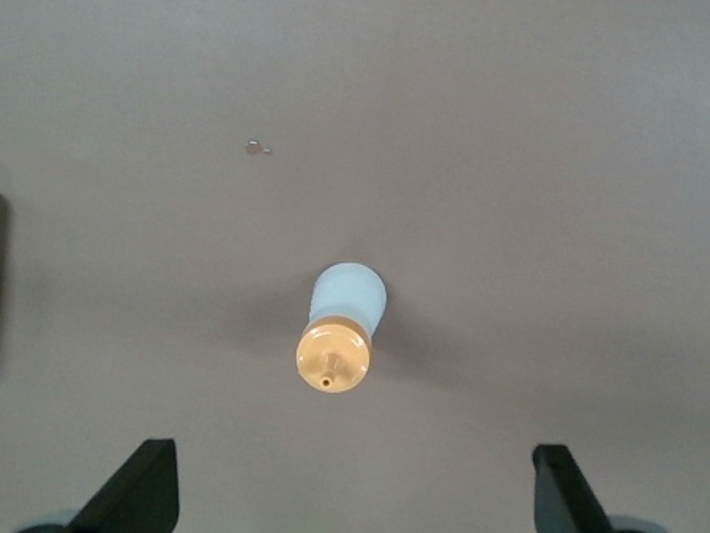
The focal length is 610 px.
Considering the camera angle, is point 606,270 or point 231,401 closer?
point 606,270

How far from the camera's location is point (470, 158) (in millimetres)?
558

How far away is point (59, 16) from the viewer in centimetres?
57.1

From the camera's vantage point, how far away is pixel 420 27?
0.536m

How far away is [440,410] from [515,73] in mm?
337

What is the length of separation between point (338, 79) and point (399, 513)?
0.446 metres

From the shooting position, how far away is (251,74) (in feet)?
1.848

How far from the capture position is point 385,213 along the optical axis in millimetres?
579

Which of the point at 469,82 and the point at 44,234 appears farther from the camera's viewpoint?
the point at 44,234

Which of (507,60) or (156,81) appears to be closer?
(507,60)

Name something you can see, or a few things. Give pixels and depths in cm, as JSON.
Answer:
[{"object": "bottle", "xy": [340, 335], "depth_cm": 44.2}]

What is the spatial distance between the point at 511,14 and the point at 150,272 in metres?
0.422

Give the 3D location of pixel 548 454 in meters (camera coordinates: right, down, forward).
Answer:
(0.046, 0.044, 0.143)

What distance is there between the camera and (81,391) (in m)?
0.659

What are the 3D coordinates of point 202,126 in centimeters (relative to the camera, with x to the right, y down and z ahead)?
(-14.2, -13.2, 58.0)

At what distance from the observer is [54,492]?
2.264 feet

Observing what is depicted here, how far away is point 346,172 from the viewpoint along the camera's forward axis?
575mm

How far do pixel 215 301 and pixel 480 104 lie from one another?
320 millimetres
